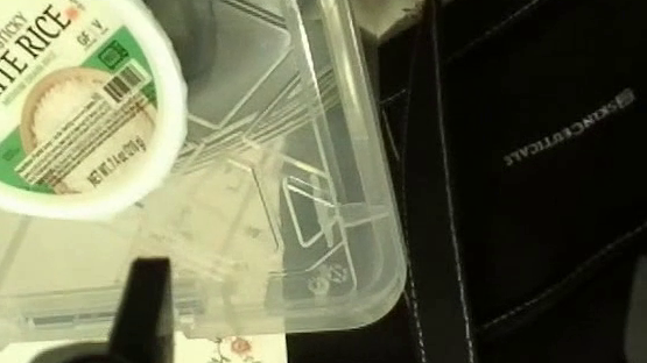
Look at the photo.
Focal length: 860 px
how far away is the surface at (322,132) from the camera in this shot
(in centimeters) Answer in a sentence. Seen from the camera, the surface at (322,132) lies at a depth of 40.9 cm.
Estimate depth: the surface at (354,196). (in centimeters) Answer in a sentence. The z-distance from the camera to the surface at (354,196) is 42.7 cm.
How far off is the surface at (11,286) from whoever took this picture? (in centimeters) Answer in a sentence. The surface at (11,286) sits 49.5 cm from the camera.
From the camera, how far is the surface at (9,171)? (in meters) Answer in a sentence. Seen from the camera, the surface at (9,171) lies at a depth of 0.393 m.
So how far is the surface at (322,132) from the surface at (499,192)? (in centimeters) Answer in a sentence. Between the surface at (322,132) and the surface at (499,192), the distance is 18.0 cm.
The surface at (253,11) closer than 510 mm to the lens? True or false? true
